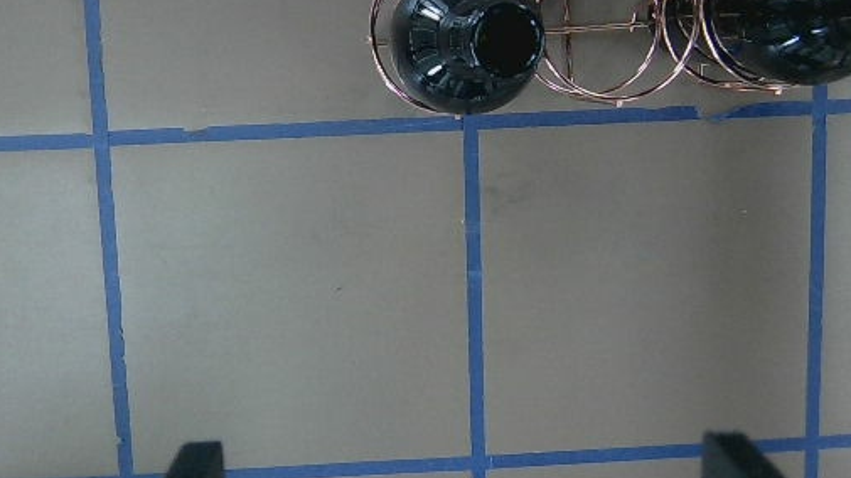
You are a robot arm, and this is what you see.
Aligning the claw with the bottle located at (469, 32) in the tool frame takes 1.1 centimetres right and 9.4 centimetres up.
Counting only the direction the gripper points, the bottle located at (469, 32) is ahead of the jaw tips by 11.6 centimetres.
